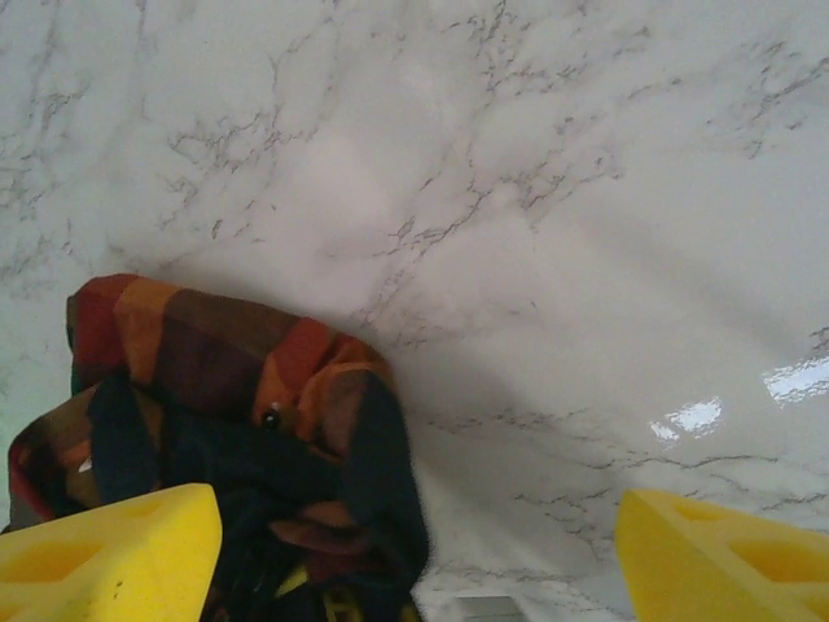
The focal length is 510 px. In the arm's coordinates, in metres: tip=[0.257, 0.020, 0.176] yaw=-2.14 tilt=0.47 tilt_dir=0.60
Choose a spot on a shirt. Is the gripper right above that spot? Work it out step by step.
Shirt: pixel (233, 402)
Spot straight below the gripper: (568, 312)
Offset right in the picture ≈ -0.166 m
Offset up in the picture ≈ -0.058 m
Picture right, in the arm's axes = (cos(yaw), sin(yaw)) = (cos(-2.14), sin(-2.14)) = (-0.539, -0.842)
Picture up, in the arm's axes = (-sin(yaw), cos(yaw)) = (0.842, -0.539)
Move = offset right * picture right + offset up * picture up = -0.166 * (-0.539, -0.842) + (-0.058) * (0.842, -0.539) = (0.041, 0.171) m
New position = tip + move = (0.257, 0.020) + (0.041, 0.171) = (0.298, 0.191) m
Distance to move = sqrt(0.041^2 + 0.171^2) = 0.176 m
Lined up (within 0.02 m)? 0.176 >= 0.02, so no
